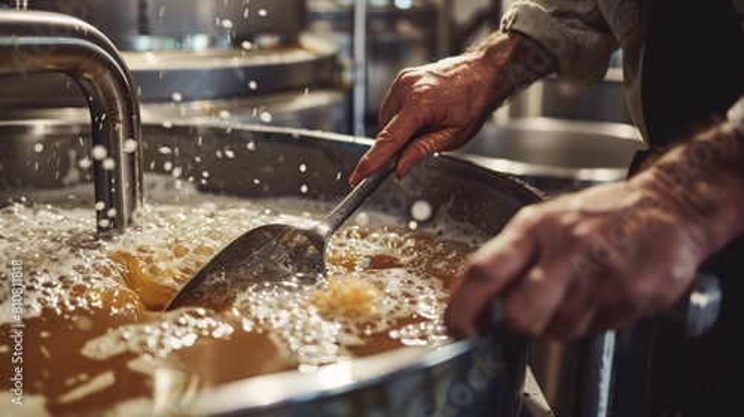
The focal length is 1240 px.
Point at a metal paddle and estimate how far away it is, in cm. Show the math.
Location: (273, 255)
Edges: (165, 309), (395, 166)
Apparent size = sqrt((395 - 165)**2 + (309 - 166)**2) = 271 px
Actual size ~ 25.0 cm
Depth = focal length * actual size / apparent size = 1240 * 25.0 / 271 = 114.4 cm
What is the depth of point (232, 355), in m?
0.994
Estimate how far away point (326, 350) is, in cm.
100.7
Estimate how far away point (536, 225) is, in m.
0.892
